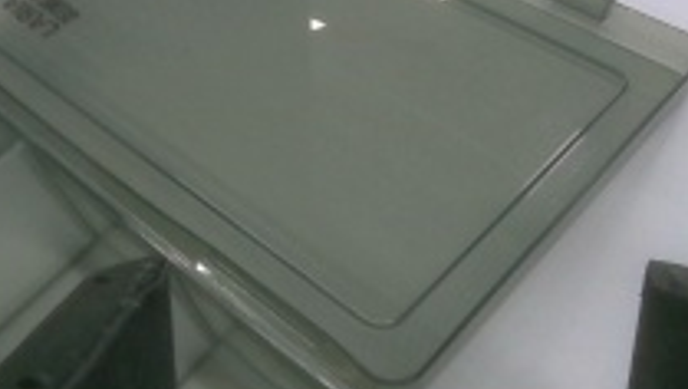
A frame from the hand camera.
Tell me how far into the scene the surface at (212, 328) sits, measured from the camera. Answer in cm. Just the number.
17.2

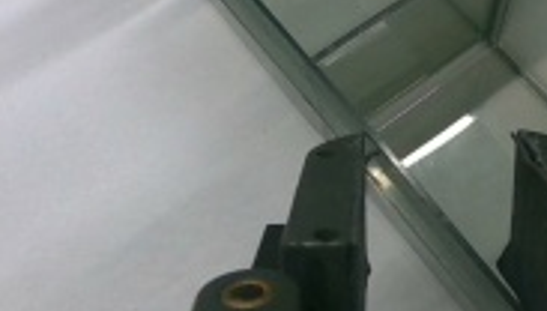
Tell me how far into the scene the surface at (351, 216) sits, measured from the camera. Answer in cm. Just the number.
7.4

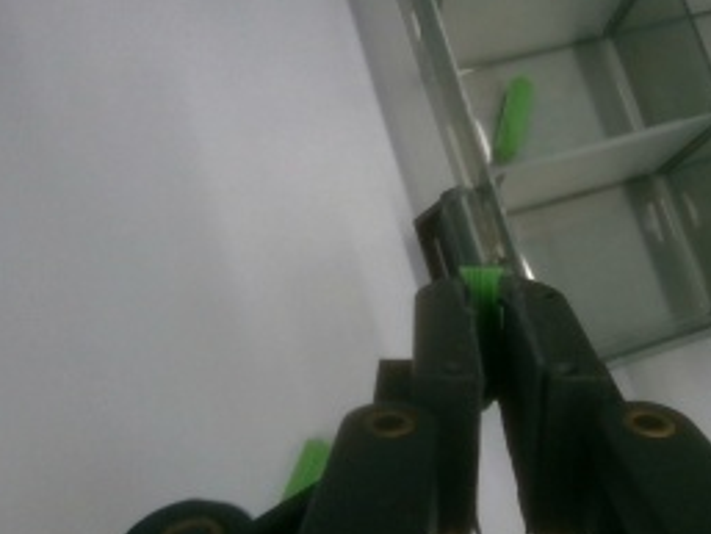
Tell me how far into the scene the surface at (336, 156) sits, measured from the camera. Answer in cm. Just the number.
18.5

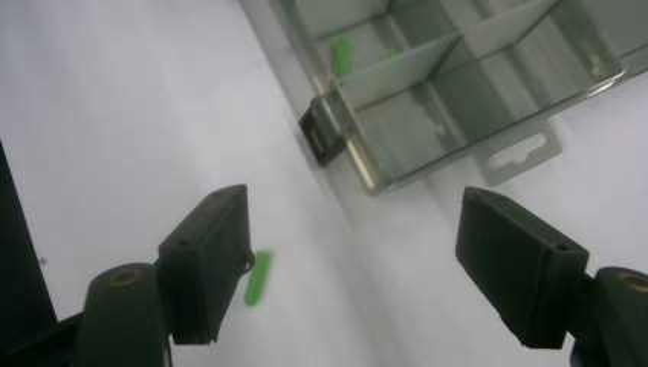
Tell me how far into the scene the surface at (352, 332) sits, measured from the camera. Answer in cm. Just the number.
16.1

